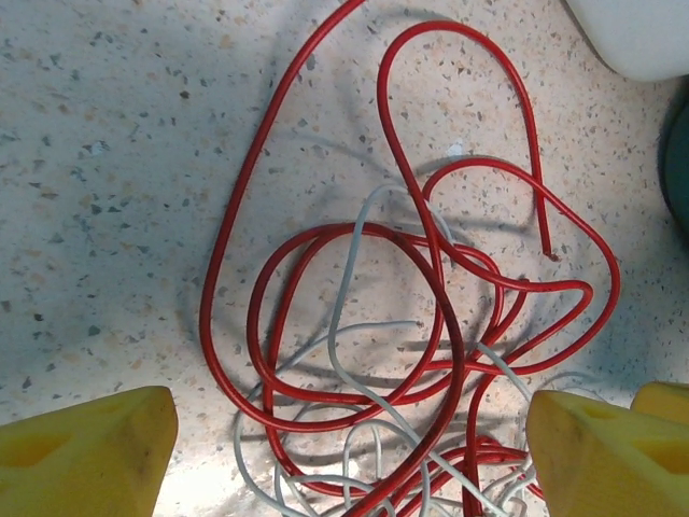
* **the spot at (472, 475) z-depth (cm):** 14.2
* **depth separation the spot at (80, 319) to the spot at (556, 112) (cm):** 7.3
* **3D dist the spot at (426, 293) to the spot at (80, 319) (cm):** 11.1
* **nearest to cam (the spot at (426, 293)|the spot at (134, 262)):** spot at (134, 262)
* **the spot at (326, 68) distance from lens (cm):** 13.6
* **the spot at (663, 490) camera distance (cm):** 5.5
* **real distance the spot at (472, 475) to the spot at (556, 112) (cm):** 15.2
